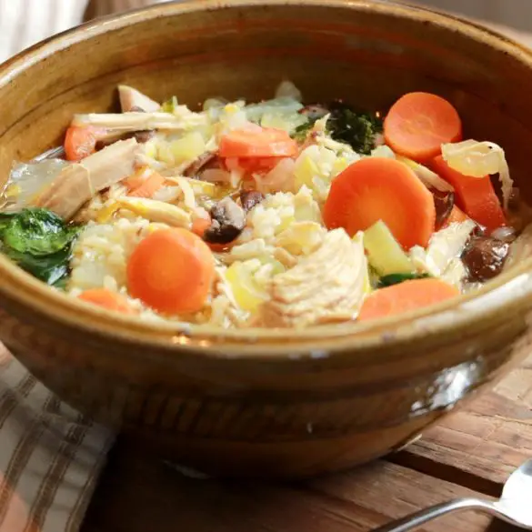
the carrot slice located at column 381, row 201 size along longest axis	3.0 centimetres
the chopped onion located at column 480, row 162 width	1.2 centimetres
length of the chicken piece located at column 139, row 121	4.2 centimetres
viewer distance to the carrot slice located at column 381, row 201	32.7 centimetres
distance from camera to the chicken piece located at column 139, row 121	36.9 centimetres
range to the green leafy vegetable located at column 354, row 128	37.6 centimetres
